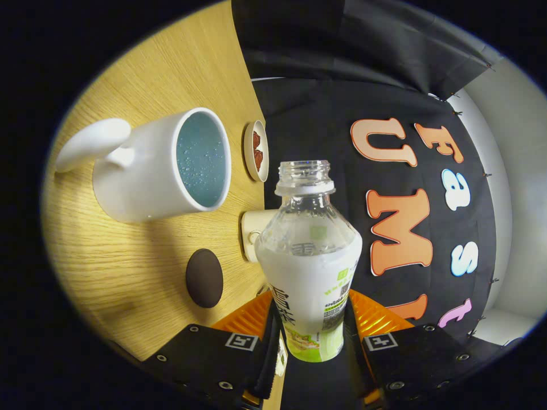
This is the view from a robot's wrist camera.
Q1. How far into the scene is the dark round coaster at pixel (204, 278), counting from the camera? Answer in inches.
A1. 8.9 inches

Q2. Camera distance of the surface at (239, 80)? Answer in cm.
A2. 42.9 centimetres

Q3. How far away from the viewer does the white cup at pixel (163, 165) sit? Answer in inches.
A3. 3.3 inches

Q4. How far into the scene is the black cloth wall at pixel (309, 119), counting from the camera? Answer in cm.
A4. 72.4 centimetres

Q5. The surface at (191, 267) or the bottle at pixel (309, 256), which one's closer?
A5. The bottle at pixel (309, 256)

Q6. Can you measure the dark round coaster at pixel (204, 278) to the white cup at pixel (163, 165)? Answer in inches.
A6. 7.9 inches

